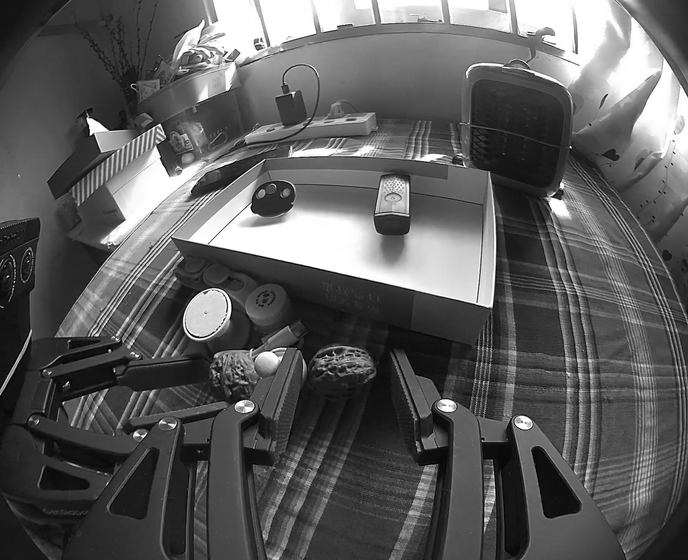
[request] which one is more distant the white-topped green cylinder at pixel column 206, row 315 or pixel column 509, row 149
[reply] pixel column 509, row 149
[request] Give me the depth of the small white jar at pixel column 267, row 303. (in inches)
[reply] 6.0 inches
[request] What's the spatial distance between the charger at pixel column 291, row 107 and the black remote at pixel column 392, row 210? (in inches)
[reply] 14.7 inches
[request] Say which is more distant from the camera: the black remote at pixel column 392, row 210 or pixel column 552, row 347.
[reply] the black remote at pixel column 392, row 210
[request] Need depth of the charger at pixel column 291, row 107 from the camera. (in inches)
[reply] 15.7 inches
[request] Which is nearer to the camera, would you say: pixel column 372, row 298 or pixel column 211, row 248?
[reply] pixel column 372, row 298
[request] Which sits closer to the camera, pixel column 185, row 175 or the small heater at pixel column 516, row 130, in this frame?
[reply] the small heater at pixel column 516, row 130
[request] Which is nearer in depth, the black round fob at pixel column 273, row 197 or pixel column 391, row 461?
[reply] pixel column 391, row 461
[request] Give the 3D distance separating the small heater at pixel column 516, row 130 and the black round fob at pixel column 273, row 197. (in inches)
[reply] 9.7 inches
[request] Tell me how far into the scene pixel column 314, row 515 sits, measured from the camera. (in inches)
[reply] 3.5 inches
